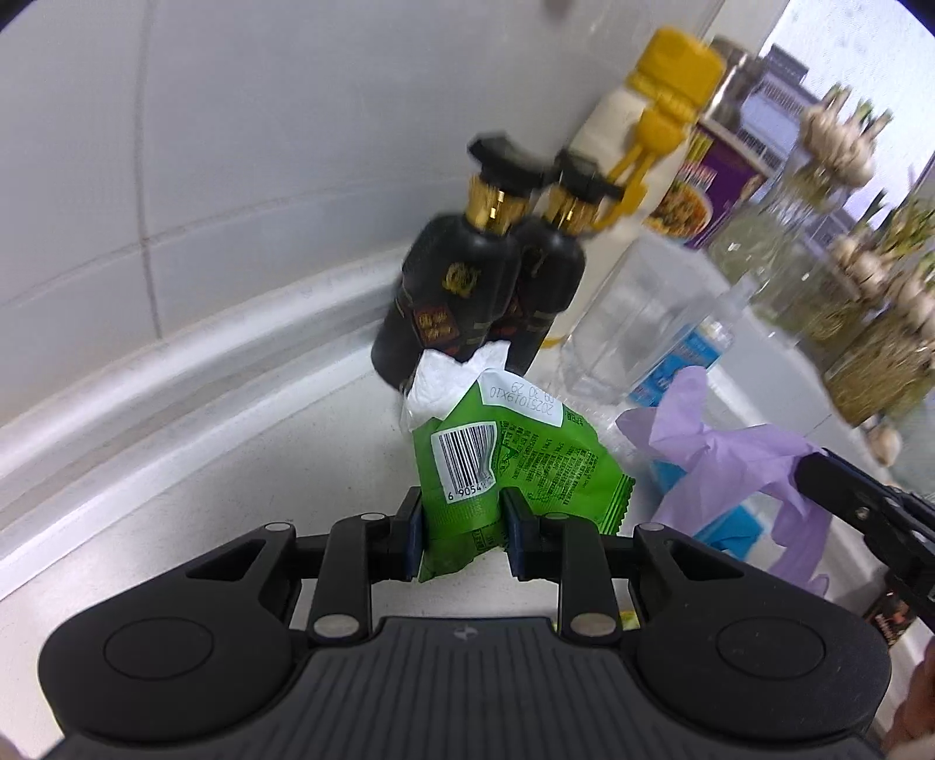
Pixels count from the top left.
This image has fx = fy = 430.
Question: A time-of-flight sensor at the camera times light round trips. Which gives the longer round trip: the barcode or the white tissue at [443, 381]?
Answer: the white tissue

Question: Suppose a depth-based mist overlay is applied to the picture. Which of the white tissue or the barcode would be hidden more by the mist?
Answer: the white tissue

Question: In a left-to-right scan of the image, is the yellow cap at [676, 59] met after or before the midpoint?
Answer: after

